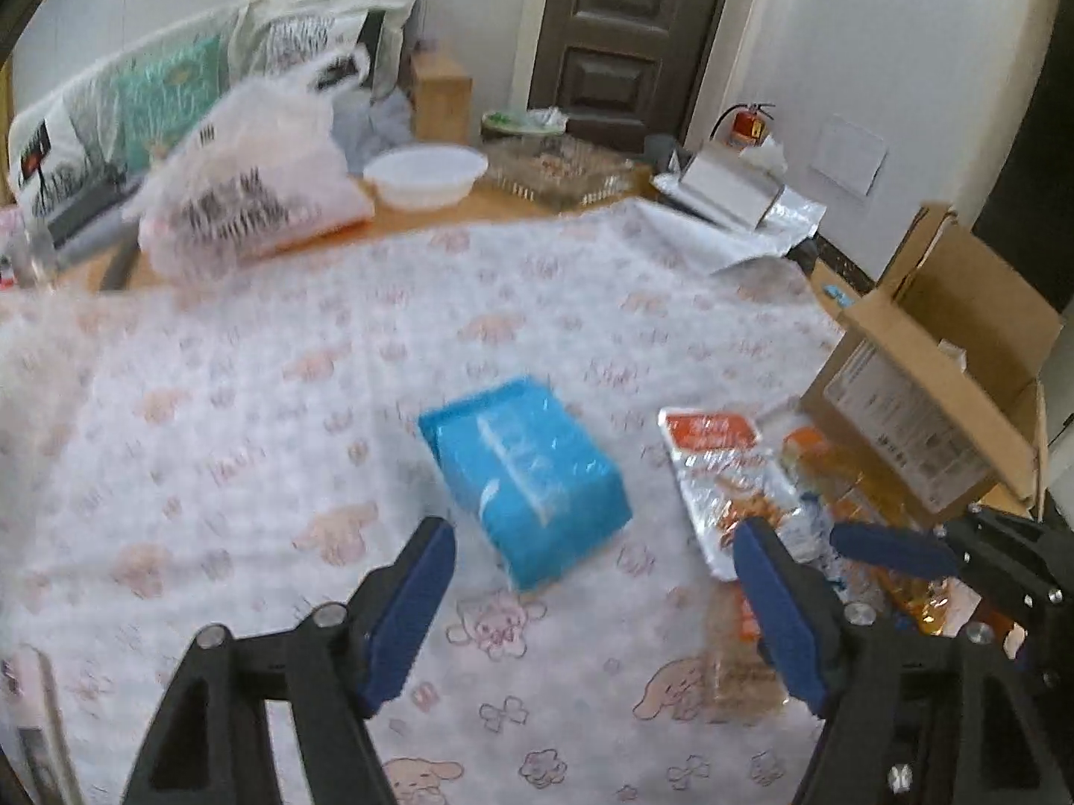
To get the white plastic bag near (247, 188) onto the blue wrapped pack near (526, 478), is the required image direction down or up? Down
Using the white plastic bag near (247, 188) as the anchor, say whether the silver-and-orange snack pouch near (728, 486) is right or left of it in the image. Right
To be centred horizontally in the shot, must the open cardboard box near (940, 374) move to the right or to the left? Left
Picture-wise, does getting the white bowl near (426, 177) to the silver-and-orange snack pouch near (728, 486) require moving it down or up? Down
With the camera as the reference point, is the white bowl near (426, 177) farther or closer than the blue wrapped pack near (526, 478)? Farther
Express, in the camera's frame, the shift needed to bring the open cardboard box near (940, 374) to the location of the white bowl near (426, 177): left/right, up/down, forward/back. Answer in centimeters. Left: 37.9 centimeters, then up: 23.8 centimeters, then forward: 24.7 centimeters
